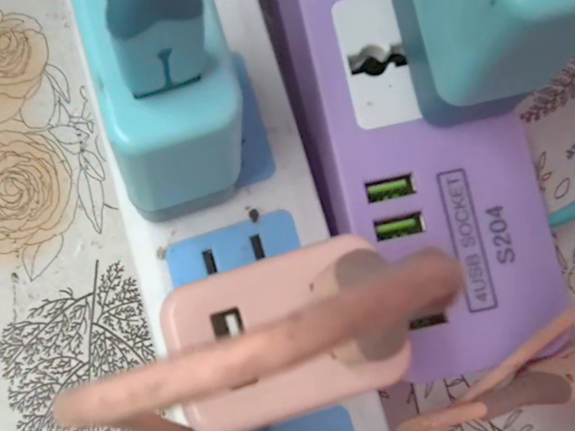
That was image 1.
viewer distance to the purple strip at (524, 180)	6.2 inches
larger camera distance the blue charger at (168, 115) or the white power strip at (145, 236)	The white power strip
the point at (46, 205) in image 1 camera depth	6.6 inches
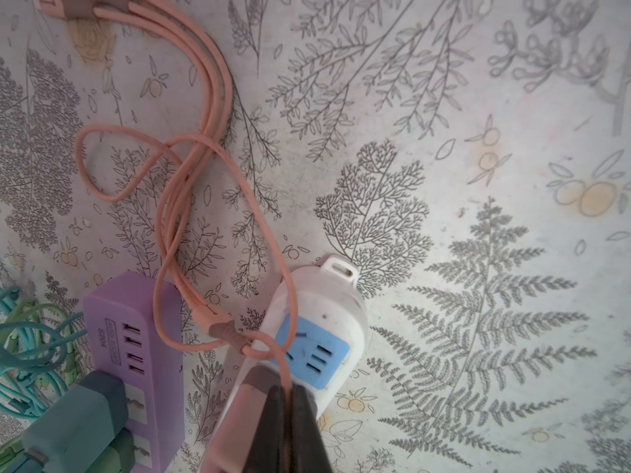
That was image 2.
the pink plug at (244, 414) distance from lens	4.5 inches
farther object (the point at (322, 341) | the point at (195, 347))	The point at (195, 347)
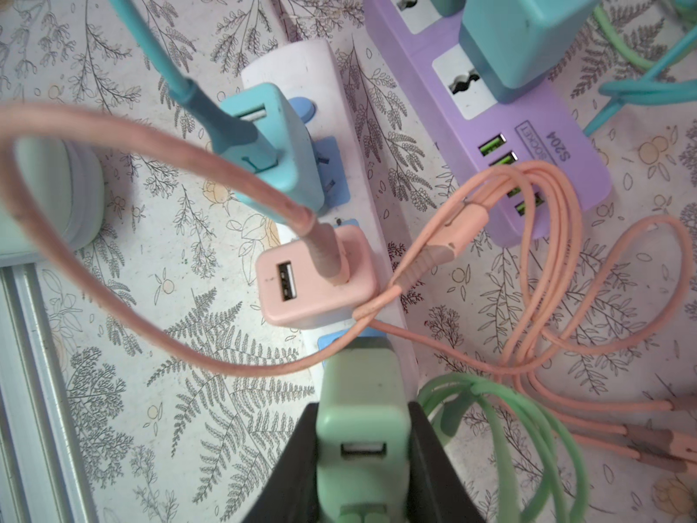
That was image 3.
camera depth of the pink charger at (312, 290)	3.9 inches
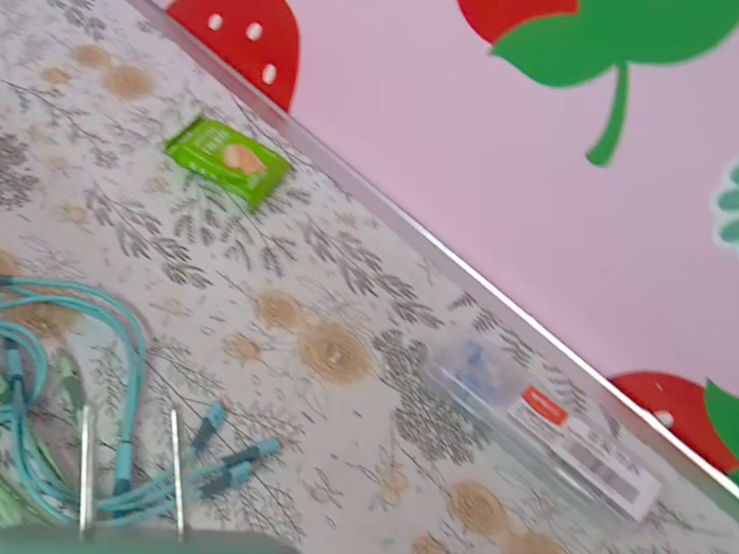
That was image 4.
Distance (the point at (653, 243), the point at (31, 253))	14.0 inches
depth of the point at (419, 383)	17.3 inches
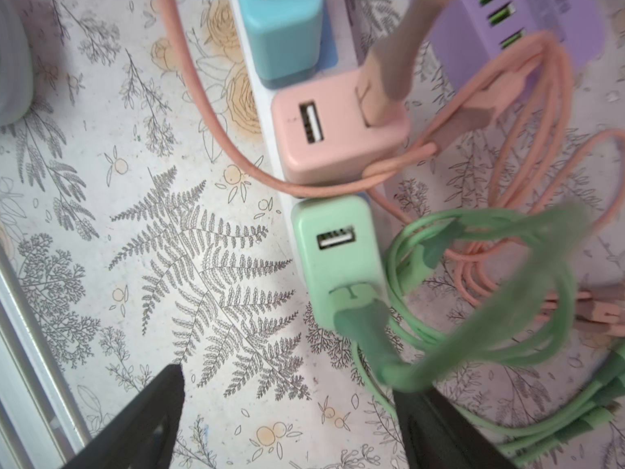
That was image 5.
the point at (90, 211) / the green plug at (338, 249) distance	6.2 inches
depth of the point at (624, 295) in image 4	19.5 inches
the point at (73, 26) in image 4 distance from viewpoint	21.9 inches
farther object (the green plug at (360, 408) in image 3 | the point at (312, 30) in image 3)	The point at (312, 30) in image 3
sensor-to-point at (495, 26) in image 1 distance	4.8 inches
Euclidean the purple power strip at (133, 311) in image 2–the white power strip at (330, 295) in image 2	4.5 inches
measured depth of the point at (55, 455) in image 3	8.0 inches
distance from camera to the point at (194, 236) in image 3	7.6 inches
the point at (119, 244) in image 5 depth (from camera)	6.2 inches
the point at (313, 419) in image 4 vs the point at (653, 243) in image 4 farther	The point at (653, 243) in image 4
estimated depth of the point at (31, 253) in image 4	15.6 inches
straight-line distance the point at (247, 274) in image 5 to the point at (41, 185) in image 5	5.3 inches
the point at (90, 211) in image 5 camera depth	6.0 inches
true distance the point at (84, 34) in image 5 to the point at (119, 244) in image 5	4.5 inches
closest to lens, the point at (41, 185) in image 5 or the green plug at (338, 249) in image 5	The green plug at (338, 249) in image 5
